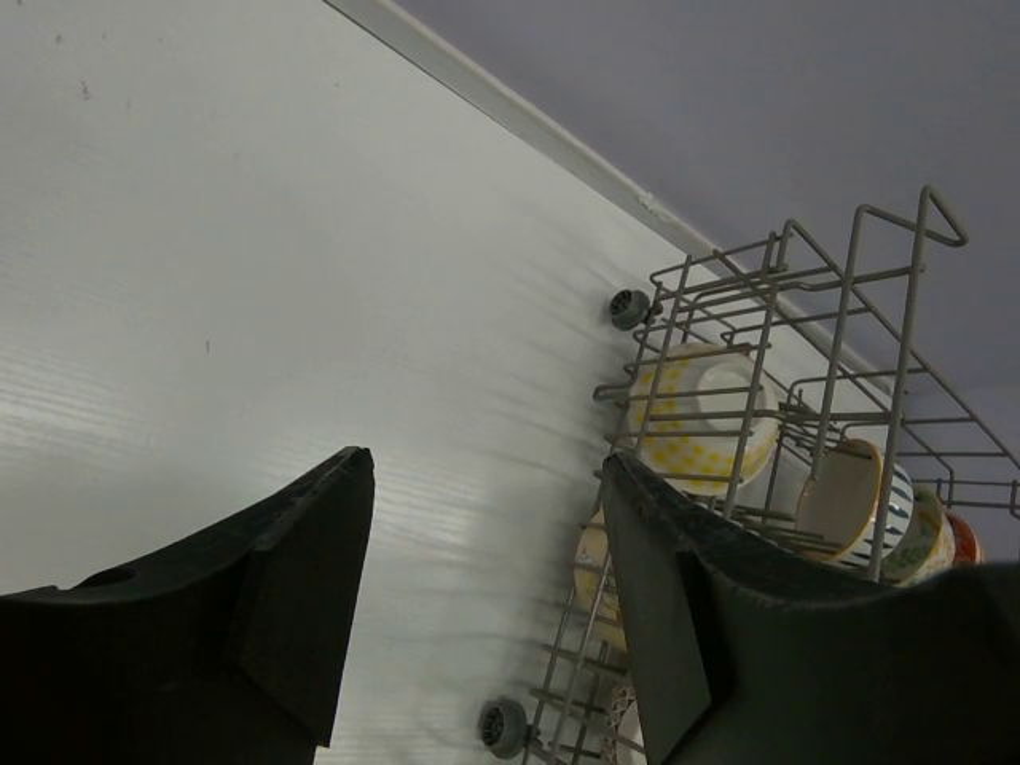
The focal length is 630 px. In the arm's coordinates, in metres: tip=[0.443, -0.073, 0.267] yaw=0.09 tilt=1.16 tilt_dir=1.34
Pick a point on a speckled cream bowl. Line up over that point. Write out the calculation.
Speckled cream bowl: pixel (689, 458)
Where the gripper would land: (240, 482)
Offset right in the picture ≈ 0.279 m
Offset up in the picture ≈ 0.018 m
Picture right, in the arm's axes = (cos(yaw), sin(yaw)) = (cos(0.09), sin(0.09)) = (0.996, 0.090)
Picture up, in the arm's axes = (-sin(yaw), cos(yaw)) = (-0.090, 0.996)
Move = offset right × picture right + offset up × picture up = 0.279 × (0.996, 0.090) + 0.018 × (-0.090, 0.996) = (0.276, 0.043) m
New position = tip + move = (0.443, -0.073) + (0.276, 0.043) = (0.719, -0.030) m
Length of the move = √(0.276² + 0.043²) = 0.279 m
Lined up to begin with (within 0.02 m)? 0.279 ≥ 0.02, so no
